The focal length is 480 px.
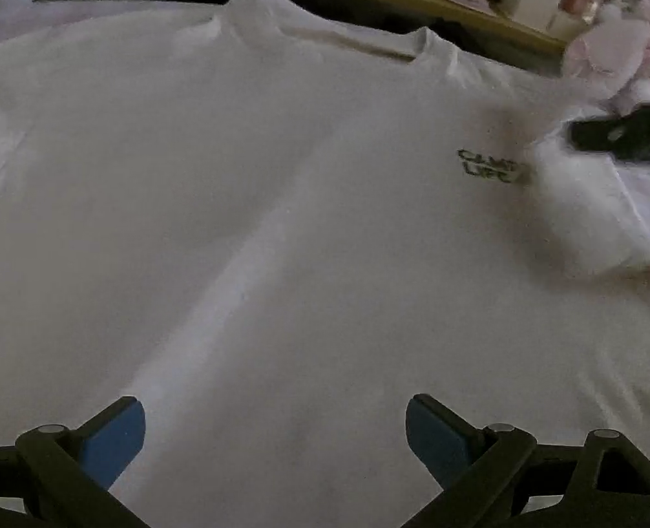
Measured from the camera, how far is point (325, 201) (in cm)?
25.7

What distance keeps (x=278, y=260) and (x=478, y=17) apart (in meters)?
0.401

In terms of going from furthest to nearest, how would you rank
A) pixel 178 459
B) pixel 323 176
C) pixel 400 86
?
pixel 400 86, pixel 323 176, pixel 178 459

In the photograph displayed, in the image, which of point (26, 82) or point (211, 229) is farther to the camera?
point (26, 82)

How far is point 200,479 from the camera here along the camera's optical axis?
15.5cm

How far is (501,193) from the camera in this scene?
1.002ft

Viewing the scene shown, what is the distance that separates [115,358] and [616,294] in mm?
293

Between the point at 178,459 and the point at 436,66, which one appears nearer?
the point at 178,459

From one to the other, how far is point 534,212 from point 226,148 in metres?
0.202

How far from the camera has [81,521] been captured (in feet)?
0.190

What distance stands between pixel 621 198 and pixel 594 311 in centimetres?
14.6

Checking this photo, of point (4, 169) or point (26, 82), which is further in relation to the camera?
point (26, 82)

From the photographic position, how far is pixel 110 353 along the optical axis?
17.6cm

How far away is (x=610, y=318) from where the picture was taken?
0.858ft

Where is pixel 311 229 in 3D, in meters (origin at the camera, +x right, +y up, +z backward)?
(-0.007, 0.017, -0.242)

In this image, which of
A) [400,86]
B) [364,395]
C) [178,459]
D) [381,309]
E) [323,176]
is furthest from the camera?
[400,86]

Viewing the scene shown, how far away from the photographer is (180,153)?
0.845ft

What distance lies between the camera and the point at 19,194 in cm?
21.4

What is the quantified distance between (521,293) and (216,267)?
163 mm

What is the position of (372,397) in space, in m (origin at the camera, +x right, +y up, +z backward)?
(0.020, -0.054, -0.193)

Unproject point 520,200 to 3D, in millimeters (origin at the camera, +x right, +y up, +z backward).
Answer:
(132, 43, -307)

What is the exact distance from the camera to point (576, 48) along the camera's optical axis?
46.4cm

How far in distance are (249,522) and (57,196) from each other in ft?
0.596
